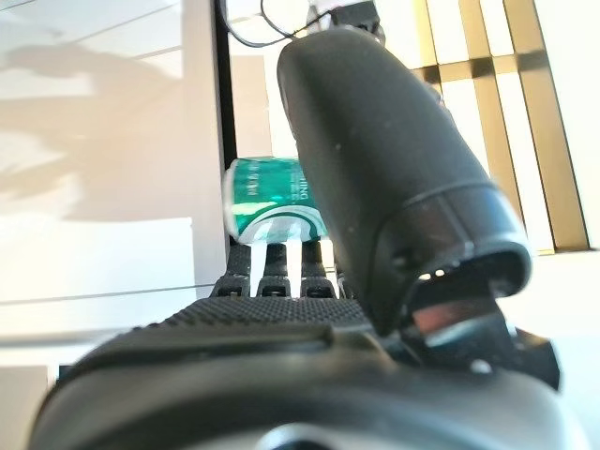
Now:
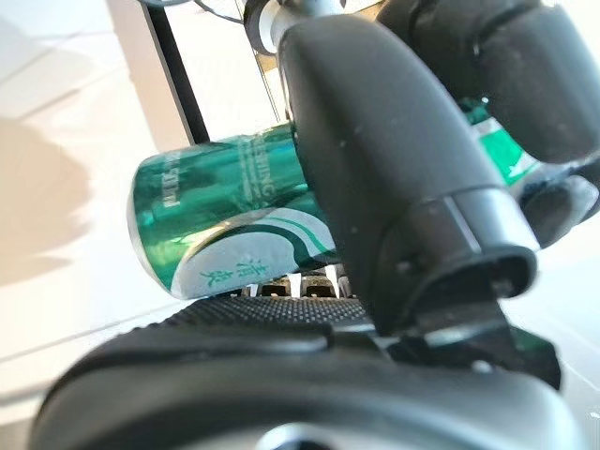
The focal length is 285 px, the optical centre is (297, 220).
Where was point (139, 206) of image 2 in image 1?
moved
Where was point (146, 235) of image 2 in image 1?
moved
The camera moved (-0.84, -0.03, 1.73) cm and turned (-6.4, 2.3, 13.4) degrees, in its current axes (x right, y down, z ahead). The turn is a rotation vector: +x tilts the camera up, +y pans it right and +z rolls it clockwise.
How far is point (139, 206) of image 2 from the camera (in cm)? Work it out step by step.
Match in image 1: it moved, so can't triangulate
Estimated depth ≈ 9.3 cm
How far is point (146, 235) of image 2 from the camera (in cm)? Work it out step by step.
Match in image 1: it moved, so can't triangulate
Estimated depth ≈ 9.3 cm
